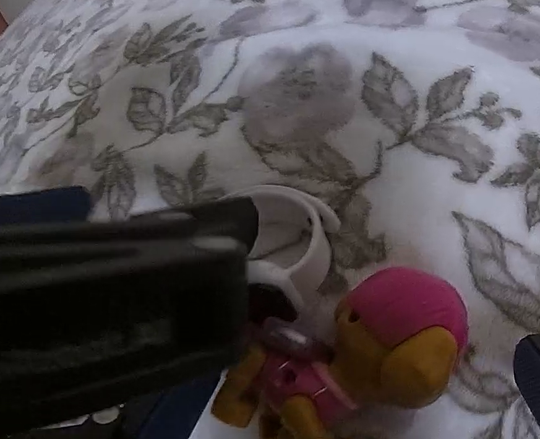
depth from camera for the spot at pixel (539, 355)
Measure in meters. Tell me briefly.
The spot at pixel (539, 355) sits 0.08 meters from the camera.
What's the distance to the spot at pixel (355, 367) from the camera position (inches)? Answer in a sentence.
From the lens, the spot at pixel (355, 367) is about 4 inches away.
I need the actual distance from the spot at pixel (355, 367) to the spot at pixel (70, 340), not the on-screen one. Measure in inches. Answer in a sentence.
A string stretched from the spot at pixel (355, 367) to the spot at pixel (70, 340) would measure 3 inches.
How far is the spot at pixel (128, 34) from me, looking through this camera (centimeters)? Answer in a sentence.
Relative to the camera, the spot at pixel (128, 34) sits at a depth of 28 centimeters.
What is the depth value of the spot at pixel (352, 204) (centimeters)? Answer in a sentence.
The distance from the camera to the spot at pixel (352, 204) is 14 centimeters.
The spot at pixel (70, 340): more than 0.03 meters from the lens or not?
yes
